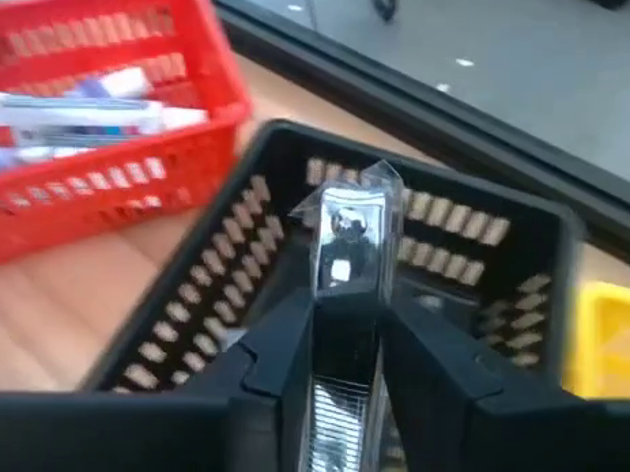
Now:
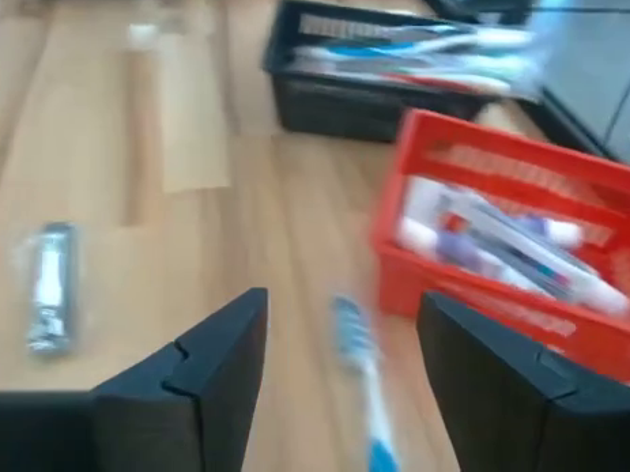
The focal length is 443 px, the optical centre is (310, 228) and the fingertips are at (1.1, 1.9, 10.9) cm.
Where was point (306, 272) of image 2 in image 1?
out of view
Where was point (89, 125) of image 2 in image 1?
out of view
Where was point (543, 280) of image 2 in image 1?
[111, 141]
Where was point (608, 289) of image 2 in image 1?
[178, 111]
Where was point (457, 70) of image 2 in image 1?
out of view
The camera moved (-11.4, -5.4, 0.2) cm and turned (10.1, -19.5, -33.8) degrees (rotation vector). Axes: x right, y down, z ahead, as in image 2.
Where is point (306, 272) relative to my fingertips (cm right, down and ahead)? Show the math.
Same point in image 1: out of view, so can't triangulate
Estimated depth ≈ 23.8 cm
Right of the camera = (x − centre x) × depth ÷ focal length = (306 − 310) × 23.8 ÷ 443 = -0.2 cm
Down from the camera = (y − centre y) × depth ÷ focal length = (272 − 228) × 23.8 ÷ 443 = 2.4 cm
Offset = (right, down, depth) − fingertips = (-0.2, 2.4, 23.8) − (1.1, 1.9, 10.9) = (-1.3, 0.5, 12.9) cm
Between the fingers? no
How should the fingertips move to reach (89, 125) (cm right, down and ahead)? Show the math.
Same point in image 1: out of view, so can't triangulate
Estimated depth ≈ 29.9 cm
Right of the camera ≈ -15.1 cm
Down from the camera ≈ -7.0 cm
Offset = (right, down, depth) − fingertips = (-15.1, -7.0, 29.9) − (1.1, 1.9, 10.9) = (-16.2, -8.9, 19.0) cm
Between the fingers? no
